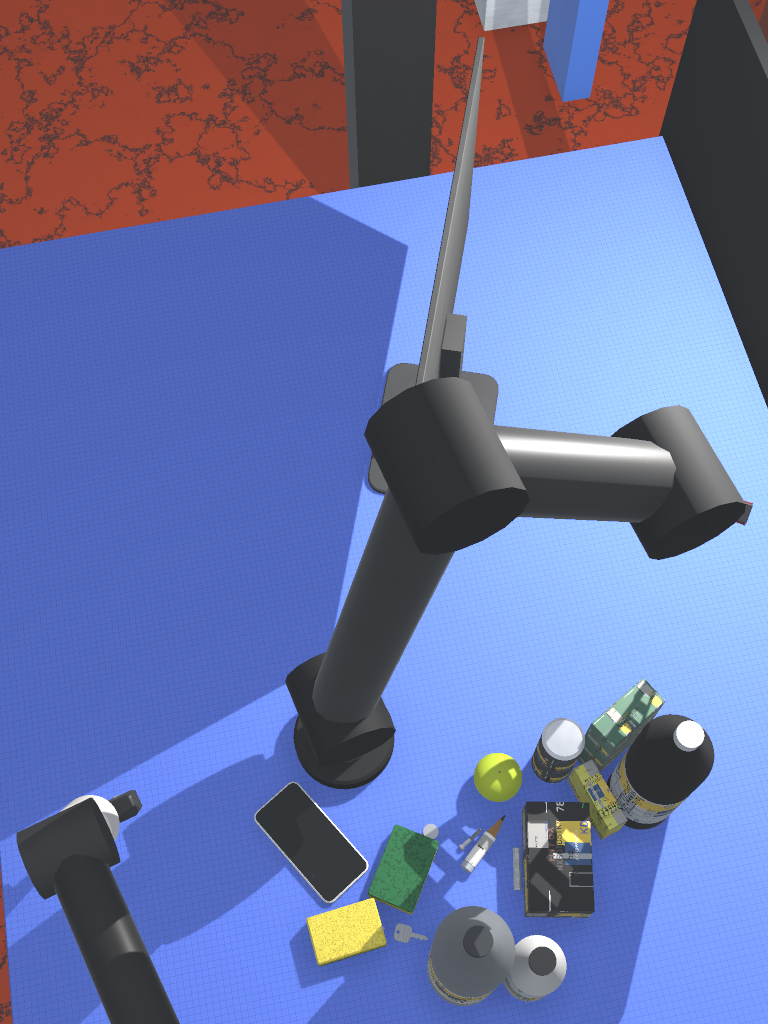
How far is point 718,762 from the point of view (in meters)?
1.650

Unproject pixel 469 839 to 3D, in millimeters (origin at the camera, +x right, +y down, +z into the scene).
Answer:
(110, 420, 1604)

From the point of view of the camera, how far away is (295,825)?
1611 millimetres

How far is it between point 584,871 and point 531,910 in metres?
0.081

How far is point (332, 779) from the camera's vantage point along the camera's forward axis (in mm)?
1609

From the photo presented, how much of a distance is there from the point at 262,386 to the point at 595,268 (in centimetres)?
56.1

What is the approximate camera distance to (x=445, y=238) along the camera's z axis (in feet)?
4.613

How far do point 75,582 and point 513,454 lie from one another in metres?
0.925

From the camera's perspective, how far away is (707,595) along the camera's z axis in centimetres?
174.8

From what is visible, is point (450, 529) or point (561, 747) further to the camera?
point (561, 747)

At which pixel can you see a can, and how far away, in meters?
[558,750], 1.522 meters

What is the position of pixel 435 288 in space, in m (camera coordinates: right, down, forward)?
(0.057, -0.246, 1.378)

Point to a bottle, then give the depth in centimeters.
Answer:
[536,968], 138.2 centimeters

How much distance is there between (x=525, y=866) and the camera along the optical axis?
156.8cm

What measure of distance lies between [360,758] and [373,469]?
0.432m

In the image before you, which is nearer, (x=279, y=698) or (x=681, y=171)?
(x=279, y=698)

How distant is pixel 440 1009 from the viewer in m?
1.525

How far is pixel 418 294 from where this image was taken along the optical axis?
1.962 metres

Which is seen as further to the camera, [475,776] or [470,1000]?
[475,776]
